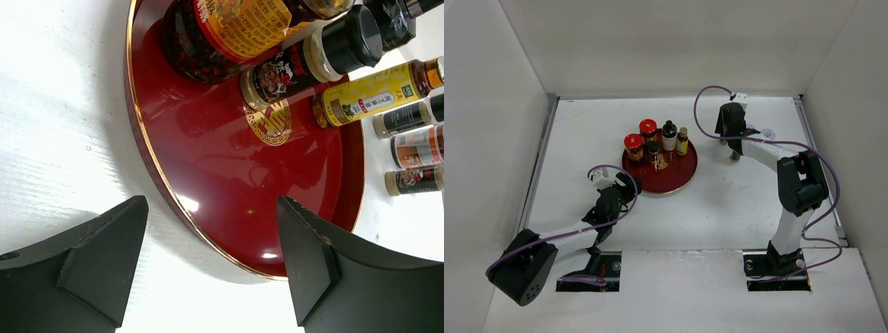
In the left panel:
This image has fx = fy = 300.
Only counting the approach direction, the red tray at pixel [210, 159] is forward of the fingertip plane by 0.066 m.
